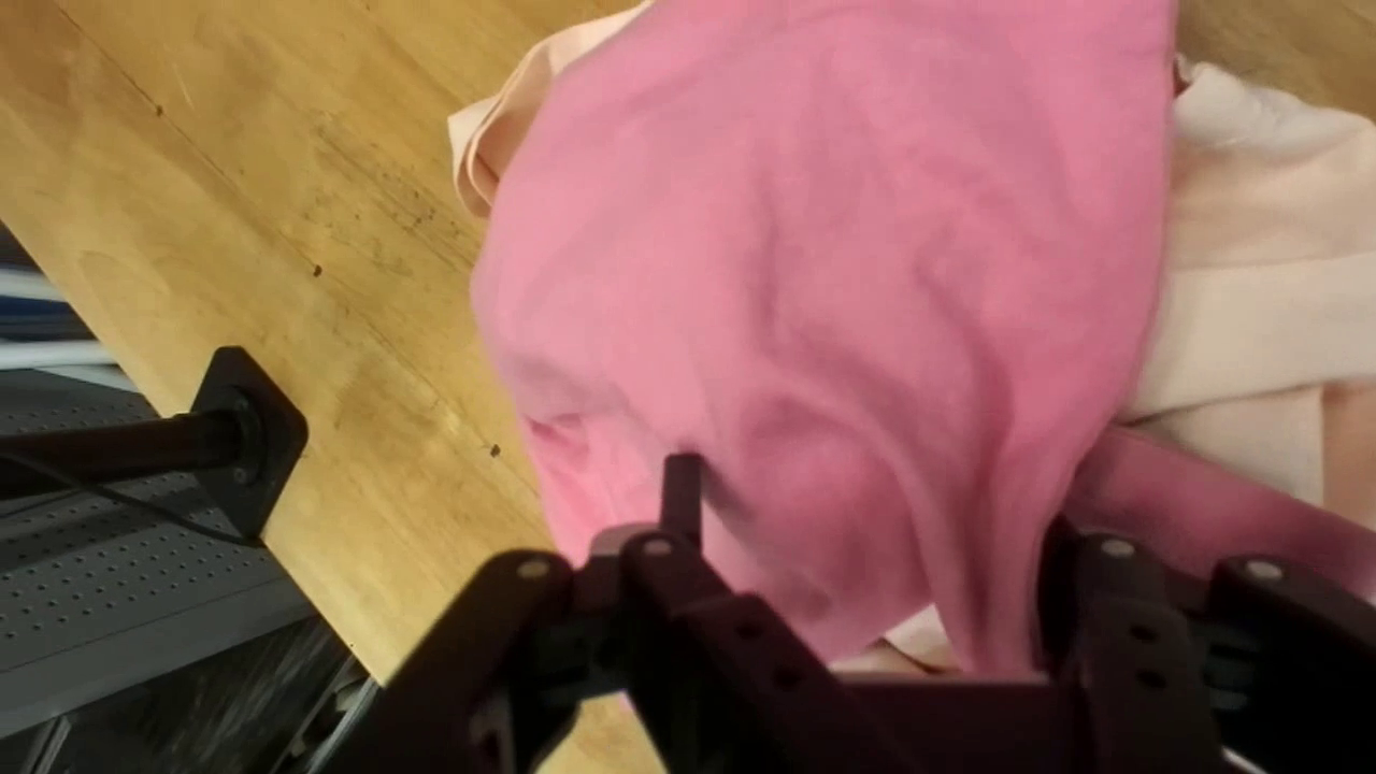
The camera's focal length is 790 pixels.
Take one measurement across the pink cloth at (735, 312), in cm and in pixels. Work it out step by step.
Actual size ≈ 15.0 cm
Endpoints: (473, 296), (1144, 339)
Apparent size = √((1144 - 473)² + (339 - 296)²) = 672 px
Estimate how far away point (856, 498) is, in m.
0.145
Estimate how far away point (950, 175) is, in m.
0.141
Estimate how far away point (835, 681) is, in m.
0.087
